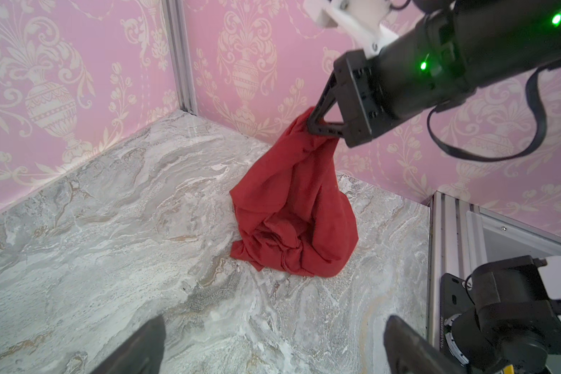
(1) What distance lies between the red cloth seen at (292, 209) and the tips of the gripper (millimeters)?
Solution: Close to 272 millimeters.
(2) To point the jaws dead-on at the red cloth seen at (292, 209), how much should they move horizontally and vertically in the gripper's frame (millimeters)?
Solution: You'd move 31 millimeters to the right and 98 millimeters down.
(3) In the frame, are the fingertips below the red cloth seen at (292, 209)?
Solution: Yes.
